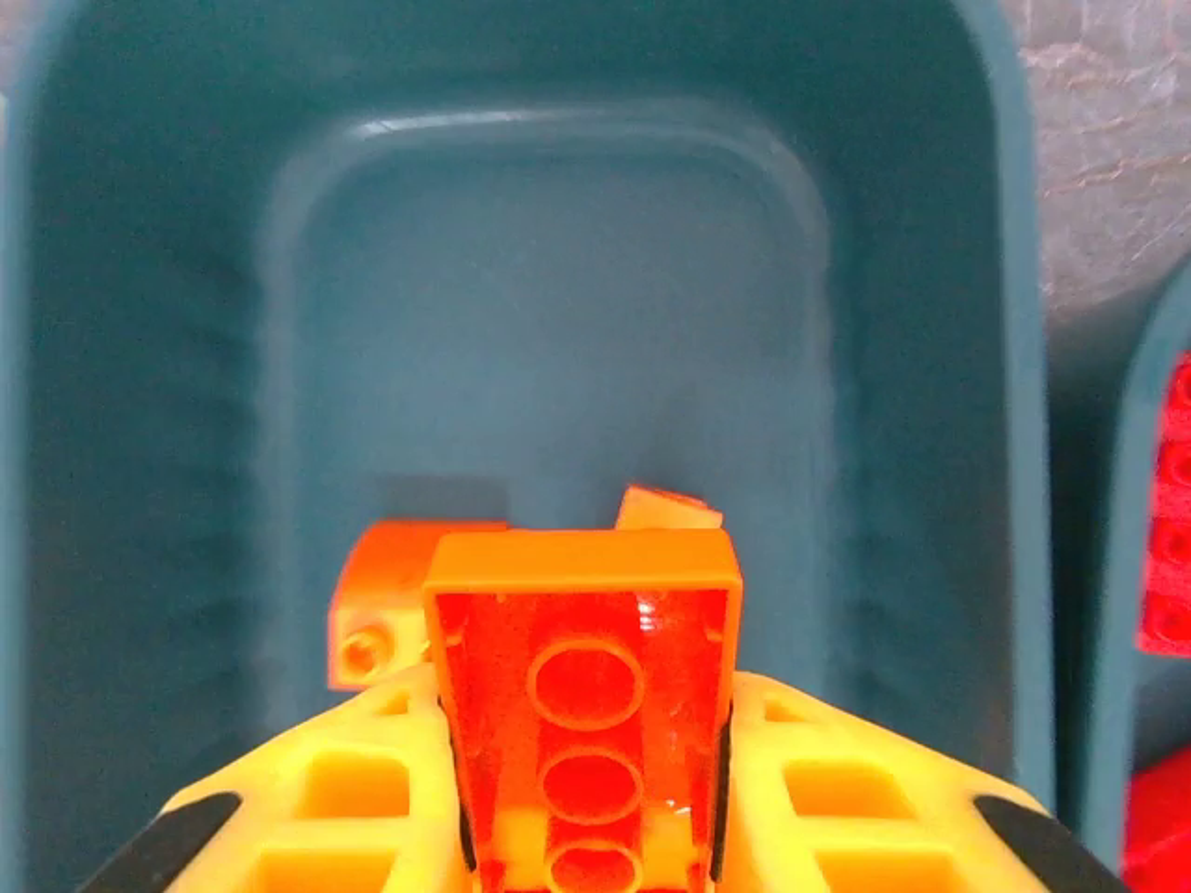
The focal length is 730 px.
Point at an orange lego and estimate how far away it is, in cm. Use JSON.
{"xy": [585, 642], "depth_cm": 7.0}
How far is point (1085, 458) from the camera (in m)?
0.12
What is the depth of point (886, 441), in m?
0.15
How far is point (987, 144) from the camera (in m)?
0.11
